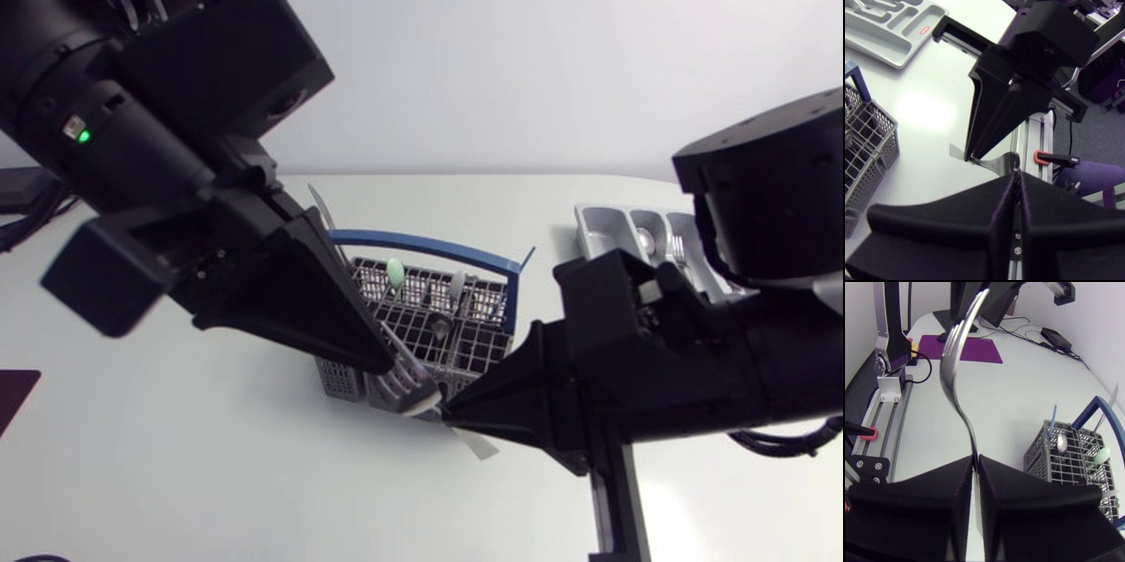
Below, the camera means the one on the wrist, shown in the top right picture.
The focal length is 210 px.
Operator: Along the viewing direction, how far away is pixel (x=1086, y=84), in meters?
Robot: It's 1.735 m away.
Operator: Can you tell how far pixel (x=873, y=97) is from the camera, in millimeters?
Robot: Roughly 423 mm from the viewpoint.
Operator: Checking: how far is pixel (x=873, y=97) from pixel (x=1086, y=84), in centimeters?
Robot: ~182.0 cm
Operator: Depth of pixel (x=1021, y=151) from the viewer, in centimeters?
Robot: 44.5 cm.
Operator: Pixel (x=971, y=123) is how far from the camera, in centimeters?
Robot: 17.5 cm or so.
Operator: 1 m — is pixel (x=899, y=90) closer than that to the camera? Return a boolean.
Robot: true
